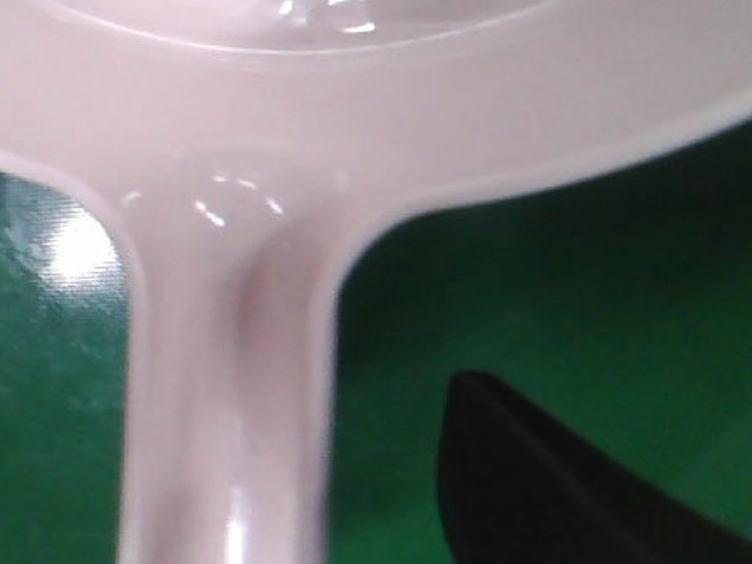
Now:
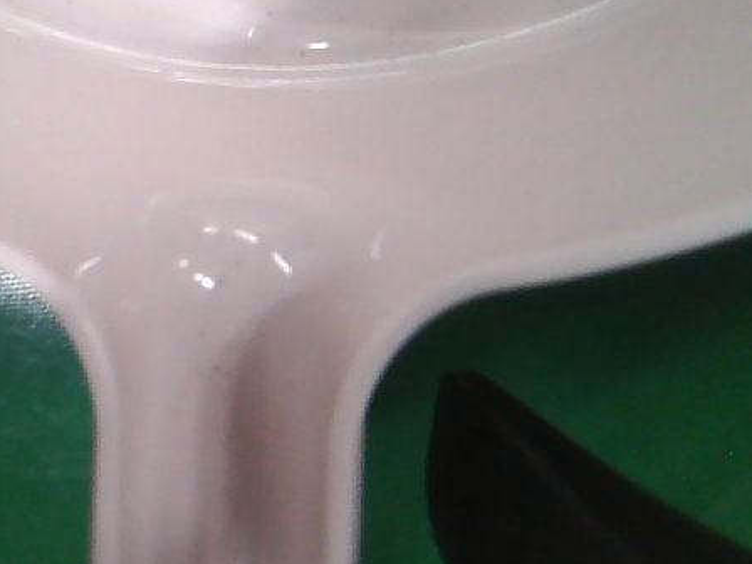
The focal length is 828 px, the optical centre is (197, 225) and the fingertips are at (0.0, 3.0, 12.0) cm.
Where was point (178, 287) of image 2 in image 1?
[195, 221]
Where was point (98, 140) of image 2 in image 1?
[139, 107]
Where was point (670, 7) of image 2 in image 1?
[620, 0]
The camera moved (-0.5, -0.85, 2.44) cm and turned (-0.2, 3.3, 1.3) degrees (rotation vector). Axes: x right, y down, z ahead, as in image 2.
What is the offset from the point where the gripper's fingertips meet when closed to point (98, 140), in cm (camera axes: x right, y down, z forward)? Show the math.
In image 1: (139, 107)
Lens distortion: small
Corrected for the turn = (139, 107) rotated by (0.2, -3.3, -1.3) degrees = (88, 105)
Disparity in y = 105 - 140 = -35 px
Pixels from centre = 105 - 225 = -120 px
Depth = (focal length * move down - pixels from centre * move ahead) / disparity = (828 * (-0.85) - (-120) * 2.44) / (-35) = (-703.8 - (-292.8)) / (-35) = -411 / (-35) = 11.7 cm
Right of the camera = (x - centre x) * depth / focal length = (98 - 197) * 11.7 / 828 = -1.4 cm
Down from the camera = (y - centre y) * depth / focal length = (140 - 225) * 11.7 / 828 = -1.2 cm
From the fingertips = (right, down, depth) - fingertips = (-1.4, -1.2, 11.7) - (0.0, 3.0, 12.0) = (-1.4, -4.2, -0.3) cm
Between the fingers? no
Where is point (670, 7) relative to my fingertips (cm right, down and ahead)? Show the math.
In image 1: (620, 0)
Lens distortion: small
Corrected for the turn = (620, 0) rotated by (0.2, -3.3, -1.3) degrees = (557, -6)
Disparity in x = 557 - 670 = -113 px
Pixels from centre = 557 - 197 = 360 px
Depth = (focal length * move right - pixels from centre * move ahead) / disparity = (828 * (-0.5) - 360 * 2.44) / (-113) = (-414 - 878.4) / (-113) = -1292.4 / (-113) = 11.4 cm
Right of the camera = (x - centre x) * depth / focal length = (670 - 197) * 11.4 / 828 = 6.5 cm
Down from the camera = (y - centre y) * depth / focal length = (7 - 225) * 11.4 / 828 = -3.0 cm
From the fingertips = (right, down, depth) - fingertips = (6.5, -3.0, 11.4) - (0.0, 3.0, 12.0) = (6.5, -6.0, -0.6) cm
Between the fingers? no
